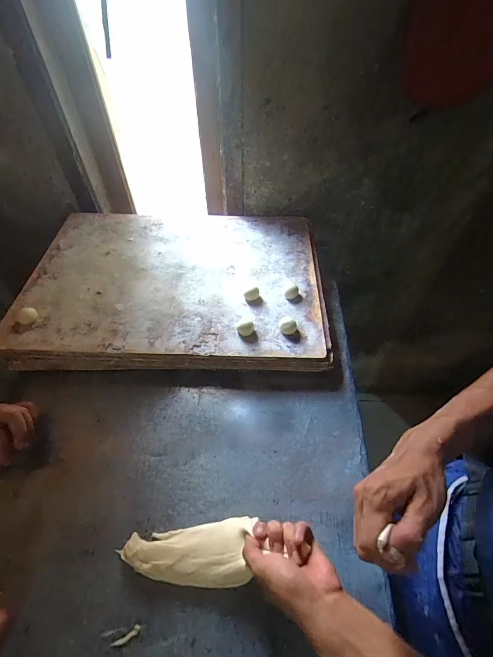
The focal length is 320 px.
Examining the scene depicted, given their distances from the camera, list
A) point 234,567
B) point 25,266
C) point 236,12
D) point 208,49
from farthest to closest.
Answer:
point 25,266 > point 208,49 > point 236,12 > point 234,567

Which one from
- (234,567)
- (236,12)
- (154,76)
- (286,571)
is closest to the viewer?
(286,571)

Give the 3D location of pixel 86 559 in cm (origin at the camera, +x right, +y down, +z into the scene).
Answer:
(-21.3, 30.7, 42.3)

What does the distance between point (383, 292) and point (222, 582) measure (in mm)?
976

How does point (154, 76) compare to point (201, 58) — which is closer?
point (201, 58)

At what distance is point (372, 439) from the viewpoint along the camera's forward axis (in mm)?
1556

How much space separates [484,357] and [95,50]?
1.80 meters

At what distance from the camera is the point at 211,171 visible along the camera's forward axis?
33.60 inches

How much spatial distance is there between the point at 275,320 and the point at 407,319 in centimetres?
82.1

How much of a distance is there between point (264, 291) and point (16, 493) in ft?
1.74

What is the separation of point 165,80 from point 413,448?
41.40 inches

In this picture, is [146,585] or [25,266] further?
[25,266]

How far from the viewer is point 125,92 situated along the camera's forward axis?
96.9cm

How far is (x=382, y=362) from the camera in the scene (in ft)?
4.60

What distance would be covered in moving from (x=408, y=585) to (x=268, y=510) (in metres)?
0.18

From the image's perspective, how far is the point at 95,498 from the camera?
46.6 cm

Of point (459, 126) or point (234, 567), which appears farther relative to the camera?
point (459, 126)

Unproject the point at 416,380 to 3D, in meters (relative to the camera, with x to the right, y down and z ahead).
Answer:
(0.783, 0.239, 1.470)

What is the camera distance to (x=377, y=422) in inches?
61.12

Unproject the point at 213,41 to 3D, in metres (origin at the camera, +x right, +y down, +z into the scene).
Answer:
(-0.069, -0.600, 0.665)

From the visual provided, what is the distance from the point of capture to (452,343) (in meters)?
1.32

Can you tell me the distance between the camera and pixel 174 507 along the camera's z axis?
1.503 ft

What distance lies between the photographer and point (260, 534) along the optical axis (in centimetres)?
39.4
